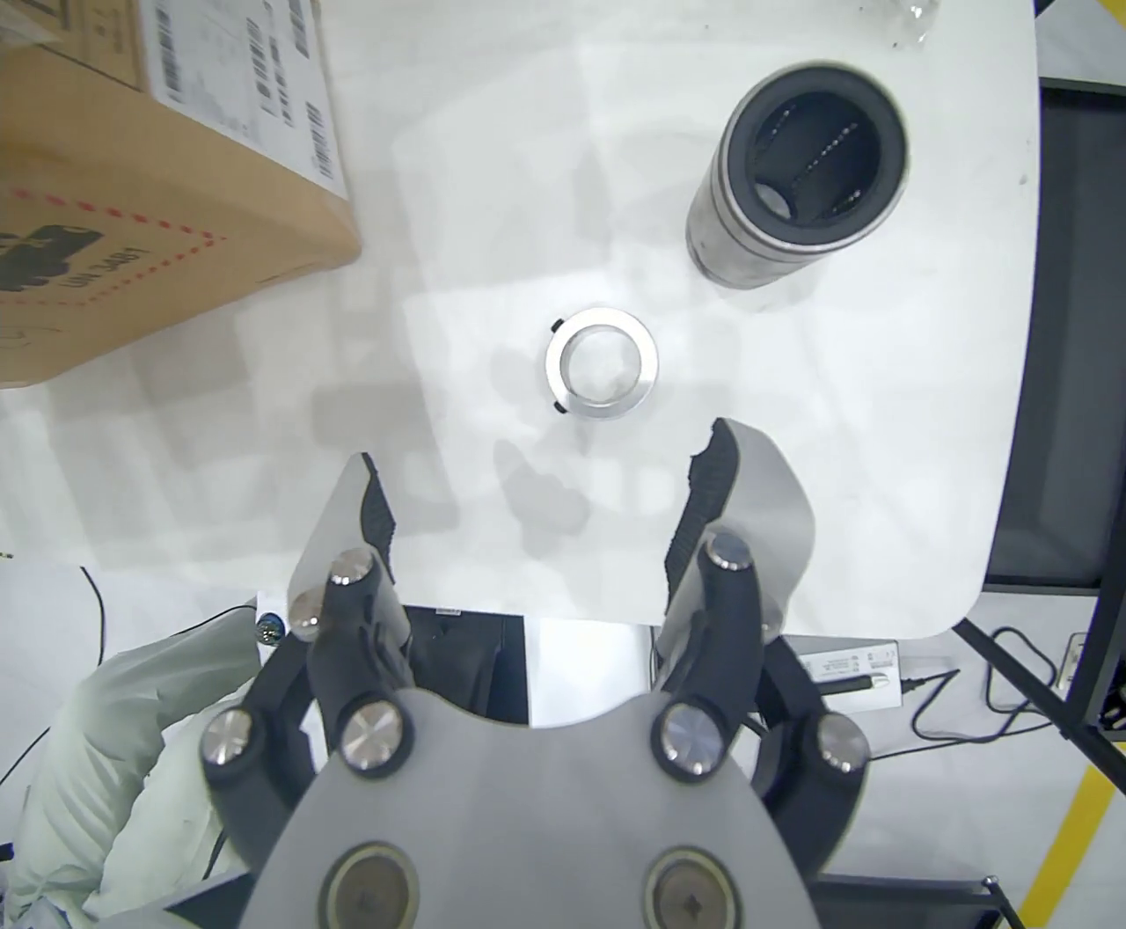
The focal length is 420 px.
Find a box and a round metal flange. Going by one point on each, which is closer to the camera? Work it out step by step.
Box: pixel (170, 159), depth ≈ 11.5 cm
Round metal flange: pixel (592, 320), depth ≈ 18.6 cm
Depths: 11.5 < 18.6
Closer to the camera: box
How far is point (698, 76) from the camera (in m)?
0.16
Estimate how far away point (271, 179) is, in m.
0.15
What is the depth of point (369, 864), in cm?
4.4
